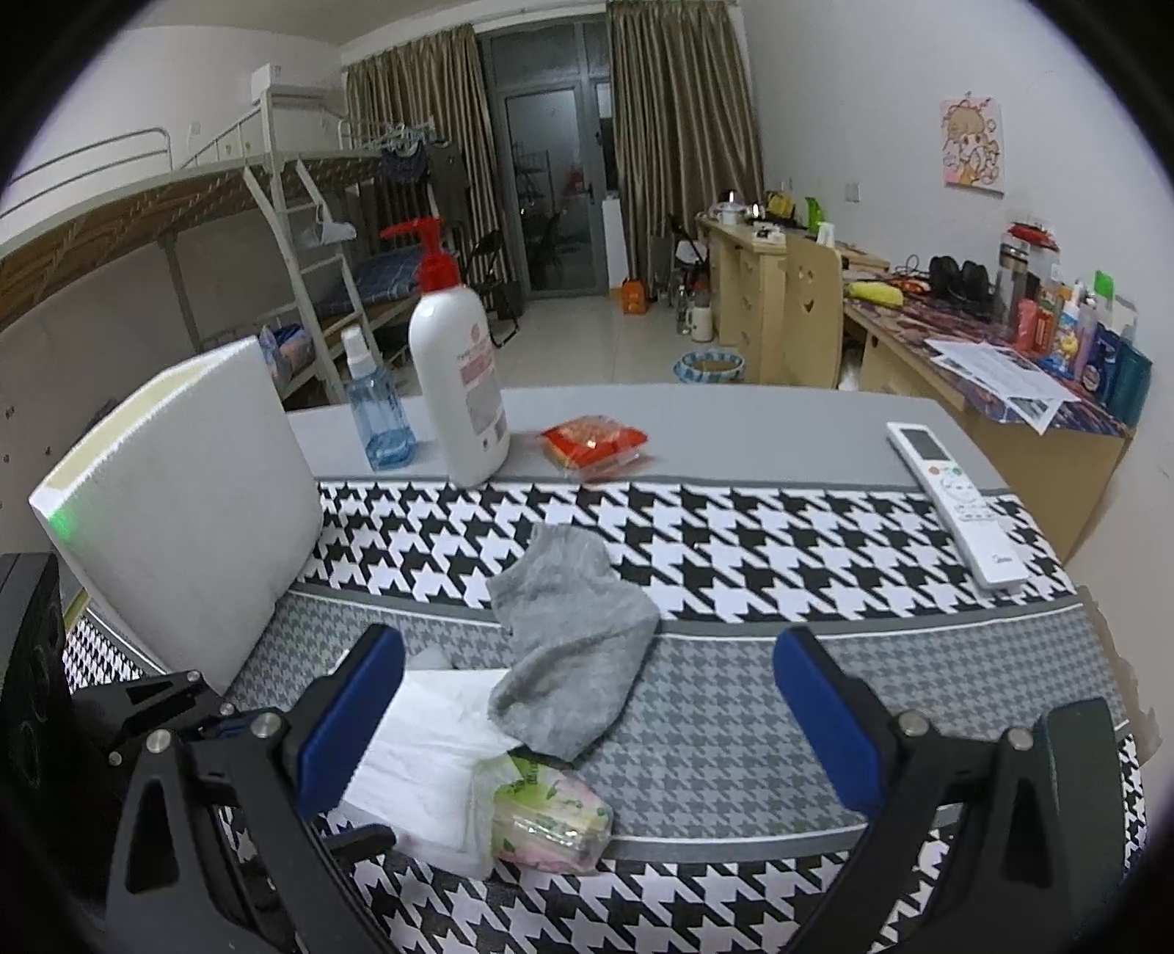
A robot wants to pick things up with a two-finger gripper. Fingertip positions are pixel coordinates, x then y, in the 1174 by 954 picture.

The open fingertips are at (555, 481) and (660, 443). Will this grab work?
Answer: Yes

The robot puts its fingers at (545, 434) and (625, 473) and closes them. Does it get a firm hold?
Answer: No

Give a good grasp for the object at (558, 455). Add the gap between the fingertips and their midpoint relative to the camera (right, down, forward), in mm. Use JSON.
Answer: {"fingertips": [[553, 479], [657, 441]], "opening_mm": 90, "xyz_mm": [15, -30, 340]}

